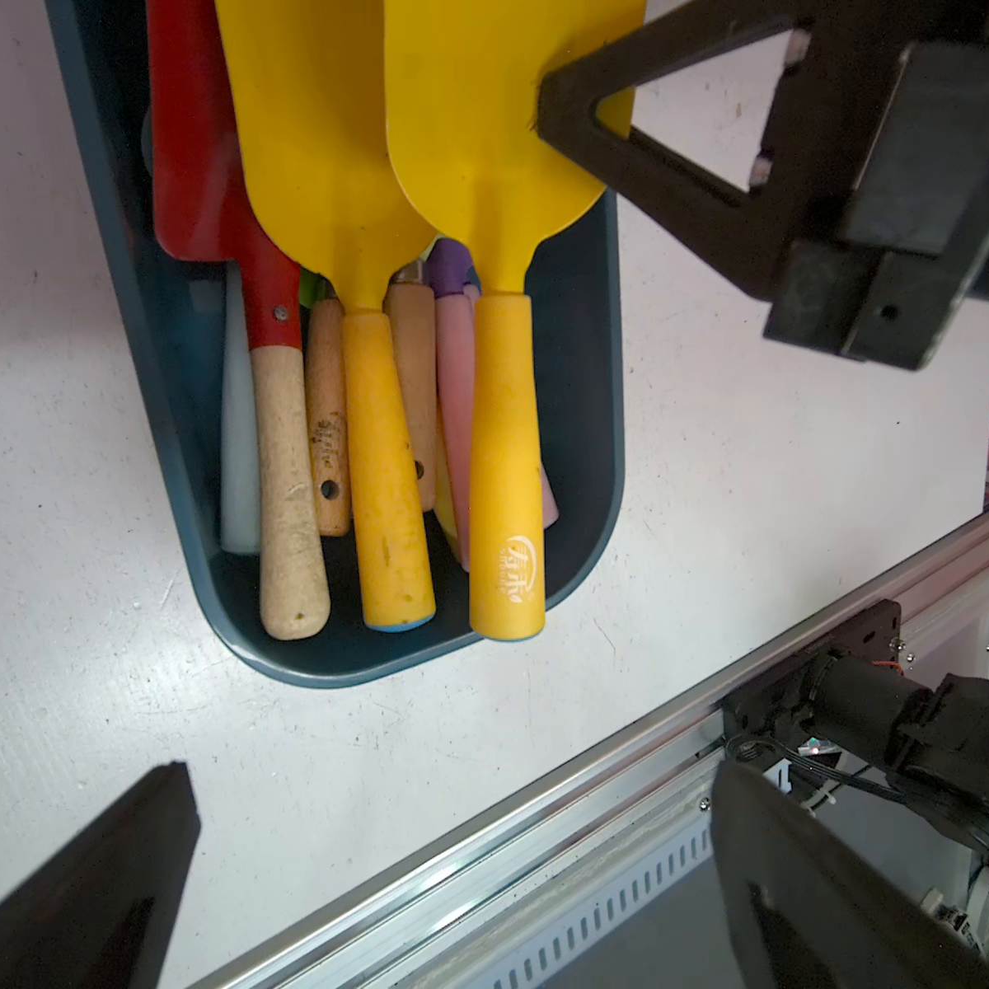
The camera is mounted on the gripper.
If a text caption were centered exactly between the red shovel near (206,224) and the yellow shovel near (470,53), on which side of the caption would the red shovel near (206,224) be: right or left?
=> left
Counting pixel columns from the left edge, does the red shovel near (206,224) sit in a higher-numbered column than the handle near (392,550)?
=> no
